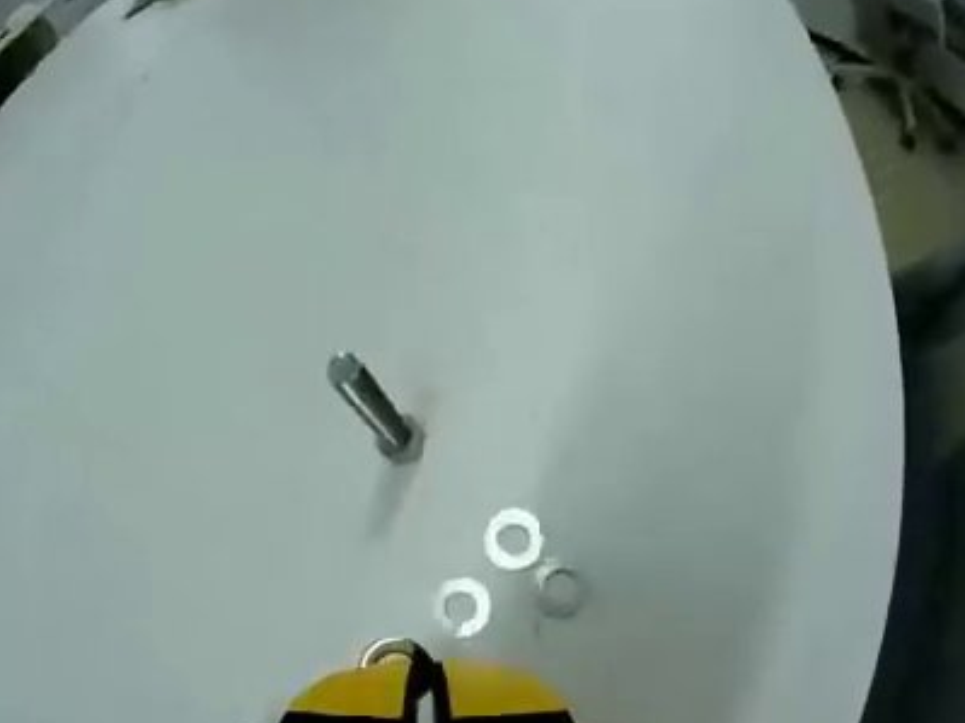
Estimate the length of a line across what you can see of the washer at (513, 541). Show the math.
Physical size ≈ 2.0 cm
Endpoints: (513, 509), (513, 569)
Apparent size = 569 − 509 = 60 px
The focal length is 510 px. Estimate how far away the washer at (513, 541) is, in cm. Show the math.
Depth = focal length × physical size / apparent size = 510 × 2.0 / 60 = 17.0 cm
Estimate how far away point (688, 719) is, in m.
0.13
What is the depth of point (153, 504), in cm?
20.2
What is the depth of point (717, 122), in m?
0.20
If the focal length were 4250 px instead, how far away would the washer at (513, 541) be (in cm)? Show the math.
Depth = focal length × physical size / apparent size = 4250 × 2.0 / 60 = 141.7 cm
